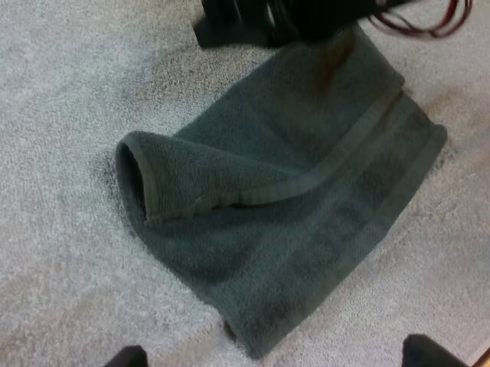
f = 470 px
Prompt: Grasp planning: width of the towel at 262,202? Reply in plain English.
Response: I'd put it at 0.176 metres.

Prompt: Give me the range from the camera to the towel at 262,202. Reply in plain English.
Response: The towel at 262,202 sits about 0.365 metres away.

